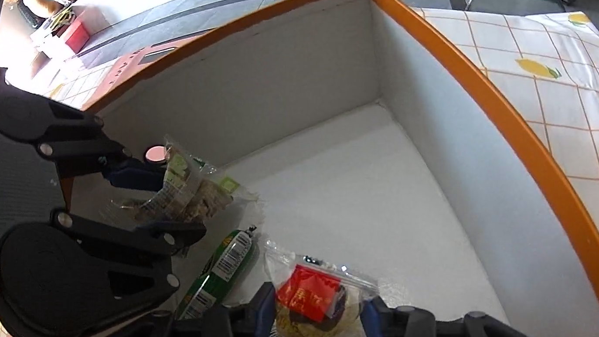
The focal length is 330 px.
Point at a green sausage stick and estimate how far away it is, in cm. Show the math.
Position in the image: (220, 270)
Endpoints: (207, 267), (232, 285)
Span in the image = √((232 - 207)² + (285 - 267)²) = 31 px
Real span ≈ 1.9 cm
Depth = focal length × real span / span in the image = 330 × 1.9 / 31 = 20.2 cm
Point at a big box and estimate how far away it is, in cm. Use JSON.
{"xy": [516, 149], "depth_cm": 10.3}
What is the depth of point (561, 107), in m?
0.212
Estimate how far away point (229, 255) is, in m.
0.199
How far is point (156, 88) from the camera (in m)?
0.165
